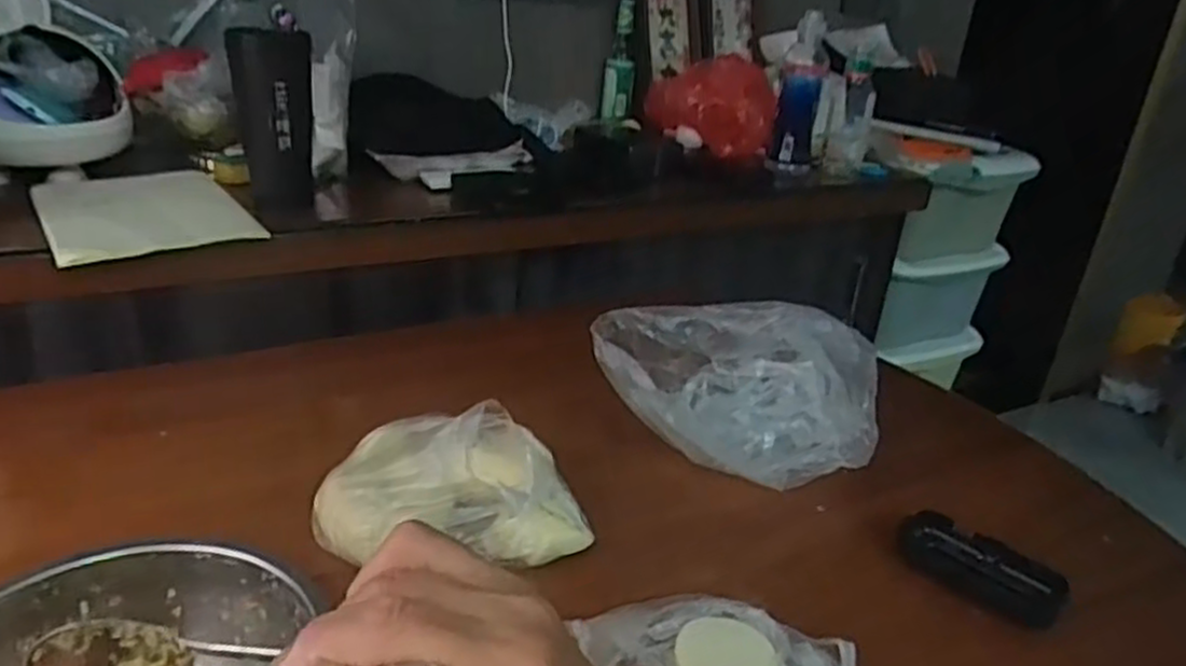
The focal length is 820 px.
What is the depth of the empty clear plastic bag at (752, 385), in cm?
67.5
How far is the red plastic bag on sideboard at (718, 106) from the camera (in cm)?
130.5
